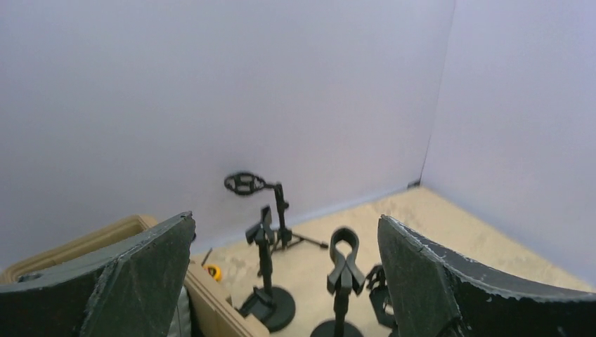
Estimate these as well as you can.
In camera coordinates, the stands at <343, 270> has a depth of 430 mm.
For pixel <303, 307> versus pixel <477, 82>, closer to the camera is pixel <303, 307>.
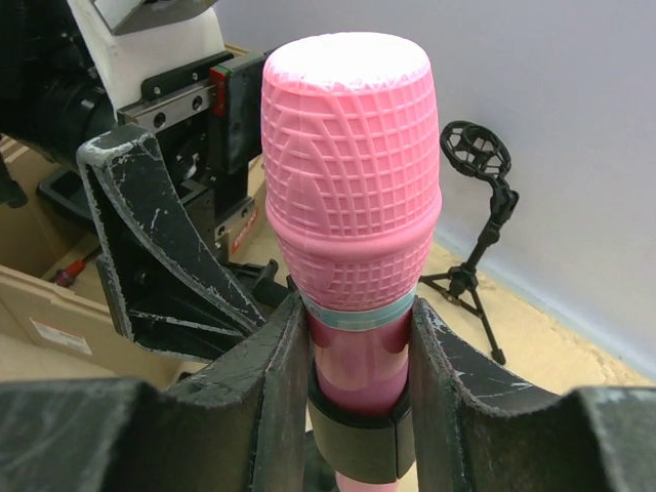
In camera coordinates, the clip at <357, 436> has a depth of 150 mm.
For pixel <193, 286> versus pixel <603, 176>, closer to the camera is pixel <193, 286>.
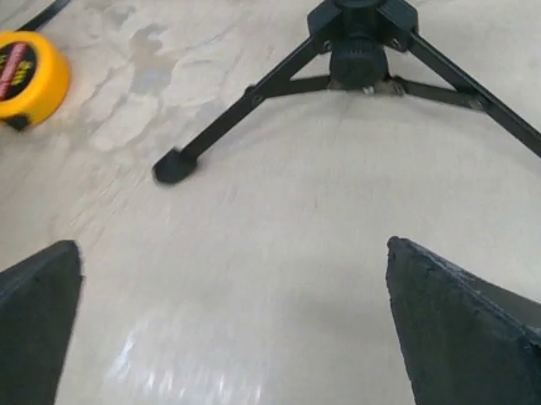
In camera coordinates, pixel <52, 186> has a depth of 291 mm.
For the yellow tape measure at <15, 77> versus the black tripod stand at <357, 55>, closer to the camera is the black tripod stand.
